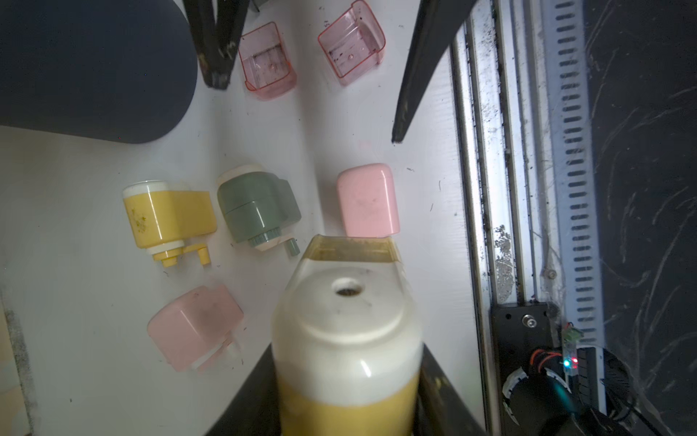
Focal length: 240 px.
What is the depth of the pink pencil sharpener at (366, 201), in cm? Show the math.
Real size ~ 5.1 cm
Endpoints: (339, 205), (395, 198)
Size in the image = sqrt((395 - 339)**2 + (205 - 198)**2) = 56 px
Depth = focal length * real size / size in the image = 240 * 5.1 / 56 = 21.9 cm
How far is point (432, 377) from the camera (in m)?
0.07
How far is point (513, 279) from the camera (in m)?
0.28
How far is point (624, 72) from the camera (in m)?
0.25
